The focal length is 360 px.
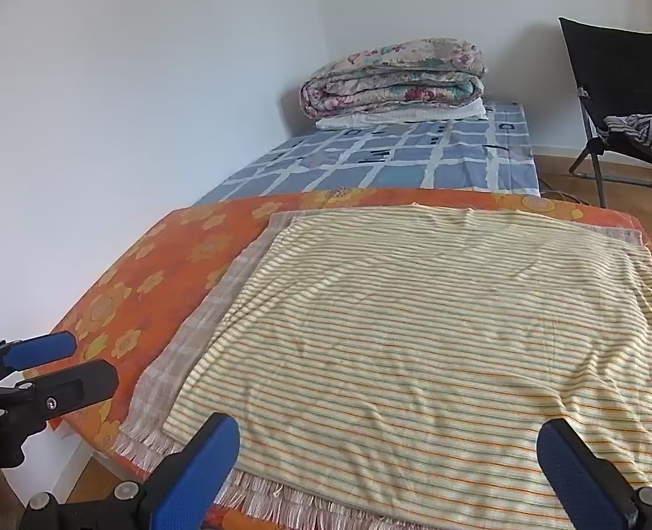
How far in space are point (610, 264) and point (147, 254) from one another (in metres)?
0.941

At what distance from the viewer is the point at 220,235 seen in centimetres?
75.1

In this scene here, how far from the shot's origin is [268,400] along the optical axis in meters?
0.346

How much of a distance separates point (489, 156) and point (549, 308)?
24.14 inches

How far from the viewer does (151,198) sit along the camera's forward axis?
987 millimetres

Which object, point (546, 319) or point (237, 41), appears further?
point (237, 41)

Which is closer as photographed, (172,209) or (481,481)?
(481,481)

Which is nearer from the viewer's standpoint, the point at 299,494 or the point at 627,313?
the point at 299,494

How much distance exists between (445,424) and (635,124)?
1.061 m

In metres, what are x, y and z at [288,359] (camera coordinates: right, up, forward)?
(-0.043, -0.103, 0.387)

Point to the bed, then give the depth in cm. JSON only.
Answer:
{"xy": [108, 308], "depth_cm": 65.9}

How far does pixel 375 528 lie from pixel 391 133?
1.208 metres

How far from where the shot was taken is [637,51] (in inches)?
36.13

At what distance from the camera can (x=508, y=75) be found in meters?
1.457

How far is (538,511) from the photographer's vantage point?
0.616 feet

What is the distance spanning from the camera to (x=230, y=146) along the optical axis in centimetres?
126.5

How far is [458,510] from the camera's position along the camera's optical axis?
21.2 centimetres

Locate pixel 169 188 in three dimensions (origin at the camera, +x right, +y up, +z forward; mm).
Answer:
(-497, 248, 1044)
